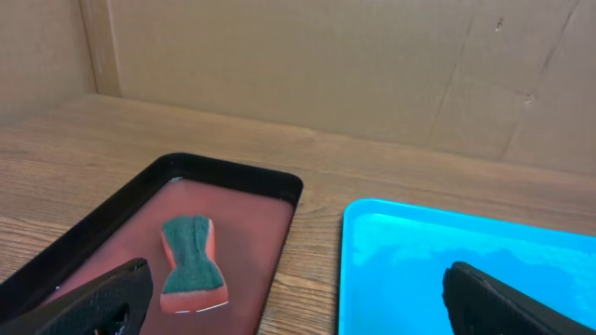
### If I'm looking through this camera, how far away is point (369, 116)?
60 cm

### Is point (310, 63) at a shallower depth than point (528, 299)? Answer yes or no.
no

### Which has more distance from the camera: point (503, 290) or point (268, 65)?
point (268, 65)

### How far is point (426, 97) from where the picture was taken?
56 cm

